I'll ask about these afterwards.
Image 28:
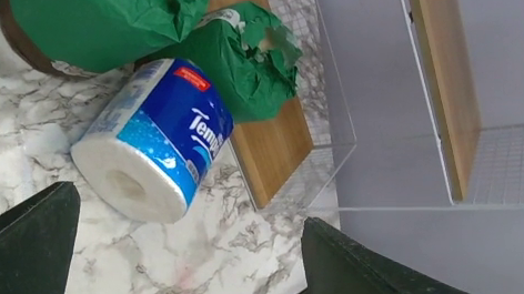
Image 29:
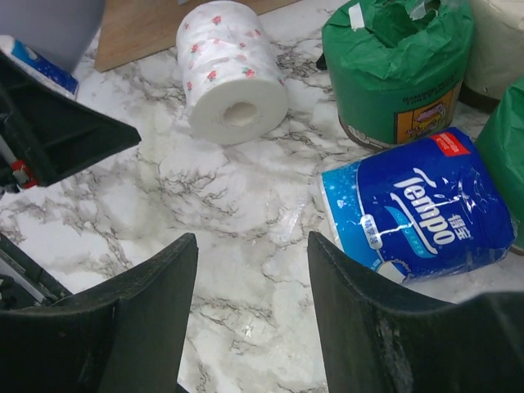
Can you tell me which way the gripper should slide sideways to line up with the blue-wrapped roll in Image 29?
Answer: Right
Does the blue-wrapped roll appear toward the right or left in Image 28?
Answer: Left
